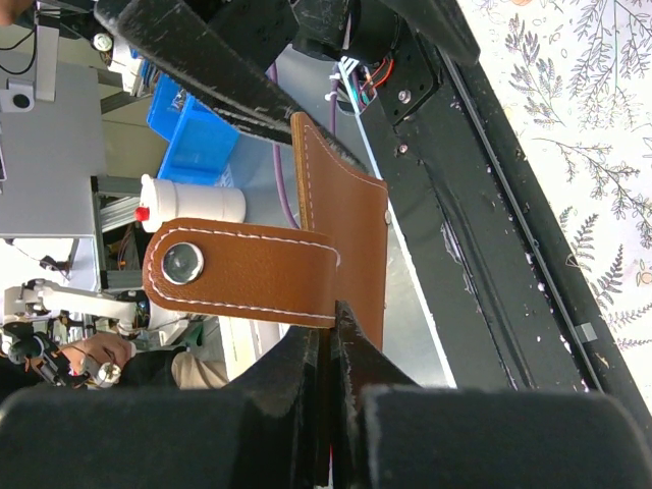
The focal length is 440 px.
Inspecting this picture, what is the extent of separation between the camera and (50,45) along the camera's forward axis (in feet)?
2.27

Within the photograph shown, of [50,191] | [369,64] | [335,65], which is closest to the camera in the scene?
[369,64]

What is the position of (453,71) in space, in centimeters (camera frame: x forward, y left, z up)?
(43.5, -12.6, 17.1)

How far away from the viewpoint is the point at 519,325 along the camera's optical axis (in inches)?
14.86

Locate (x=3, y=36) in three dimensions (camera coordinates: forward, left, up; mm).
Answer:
(687, 503, 325)

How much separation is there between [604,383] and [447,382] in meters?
0.14

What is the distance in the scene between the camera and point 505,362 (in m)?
0.39

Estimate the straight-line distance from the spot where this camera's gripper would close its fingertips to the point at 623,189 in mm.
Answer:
278

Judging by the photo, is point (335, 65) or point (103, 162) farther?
point (103, 162)

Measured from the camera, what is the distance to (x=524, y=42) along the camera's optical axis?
374 mm

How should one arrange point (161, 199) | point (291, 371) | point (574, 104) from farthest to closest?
point (161, 199) → point (574, 104) → point (291, 371)

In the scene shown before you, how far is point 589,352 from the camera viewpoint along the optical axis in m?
0.34

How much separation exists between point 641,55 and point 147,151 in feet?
9.51

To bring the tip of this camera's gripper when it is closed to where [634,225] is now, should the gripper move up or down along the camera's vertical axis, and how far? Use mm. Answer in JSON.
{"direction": "up", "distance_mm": 33}

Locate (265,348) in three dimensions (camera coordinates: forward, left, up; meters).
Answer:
(0.655, 0.090, -0.155)

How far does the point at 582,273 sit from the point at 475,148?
0.482 feet

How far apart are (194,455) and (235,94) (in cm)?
15.6

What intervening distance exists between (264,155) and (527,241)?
0.48 m

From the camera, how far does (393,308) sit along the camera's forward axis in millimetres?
494

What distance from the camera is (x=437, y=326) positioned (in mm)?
446

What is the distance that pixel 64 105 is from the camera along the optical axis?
2.27 meters

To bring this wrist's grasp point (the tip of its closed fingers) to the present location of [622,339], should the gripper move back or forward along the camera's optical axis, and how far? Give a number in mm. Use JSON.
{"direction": "forward", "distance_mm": 166}

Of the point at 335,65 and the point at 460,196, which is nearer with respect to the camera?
the point at 460,196

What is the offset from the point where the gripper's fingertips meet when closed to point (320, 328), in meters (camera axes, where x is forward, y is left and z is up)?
(-0.038, 0.002, -0.001)

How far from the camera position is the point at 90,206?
220.1cm

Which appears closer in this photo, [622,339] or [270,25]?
[270,25]

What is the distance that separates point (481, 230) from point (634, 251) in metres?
0.12
